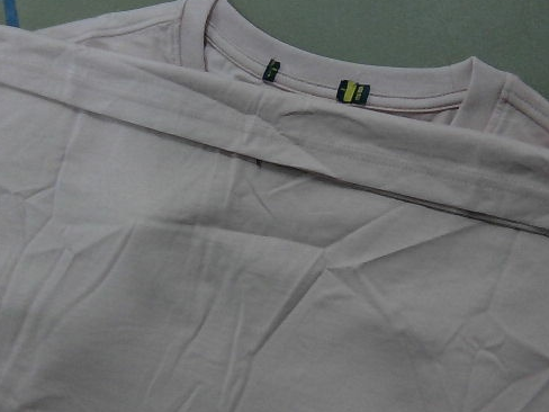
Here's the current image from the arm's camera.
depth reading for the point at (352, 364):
28 cm
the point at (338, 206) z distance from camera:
29 cm
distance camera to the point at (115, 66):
33 cm
